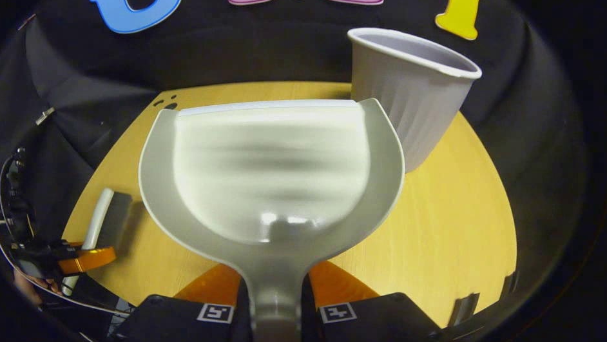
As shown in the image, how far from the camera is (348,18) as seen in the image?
316 mm

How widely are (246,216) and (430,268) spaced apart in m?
0.286

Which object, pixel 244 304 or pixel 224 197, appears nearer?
pixel 244 304

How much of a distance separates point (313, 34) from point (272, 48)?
10.9 centimetres

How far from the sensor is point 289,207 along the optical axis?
158mm

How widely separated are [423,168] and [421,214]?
0.100m

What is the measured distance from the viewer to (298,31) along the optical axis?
36.4 centimetres

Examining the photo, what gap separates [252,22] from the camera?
332 millimetres

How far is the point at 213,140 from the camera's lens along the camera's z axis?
163mm

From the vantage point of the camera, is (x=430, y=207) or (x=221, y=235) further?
(x=430, y=207)

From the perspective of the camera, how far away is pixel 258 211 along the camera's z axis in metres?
0.155

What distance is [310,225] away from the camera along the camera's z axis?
0.156 metres

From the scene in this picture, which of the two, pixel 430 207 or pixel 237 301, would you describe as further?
pixel 430 207

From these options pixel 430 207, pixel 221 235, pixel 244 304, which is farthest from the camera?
pixel 430 207

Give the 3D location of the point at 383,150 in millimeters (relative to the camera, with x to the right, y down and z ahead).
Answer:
(66, -18, 161)

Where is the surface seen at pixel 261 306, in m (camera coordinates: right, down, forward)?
(-0.019, 0.083, 0.087)

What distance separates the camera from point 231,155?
6.38 inches

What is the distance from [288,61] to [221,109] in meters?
0.378

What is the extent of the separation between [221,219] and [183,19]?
1.624 feet

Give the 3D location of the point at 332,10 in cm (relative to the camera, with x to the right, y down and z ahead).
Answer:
(7.8, -37.5, 30.1)

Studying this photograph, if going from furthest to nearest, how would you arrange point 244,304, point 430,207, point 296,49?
point 296,49, point 430,207, point 244,304

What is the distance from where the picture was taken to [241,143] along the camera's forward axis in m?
0.165

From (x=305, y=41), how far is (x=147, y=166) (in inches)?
17.63
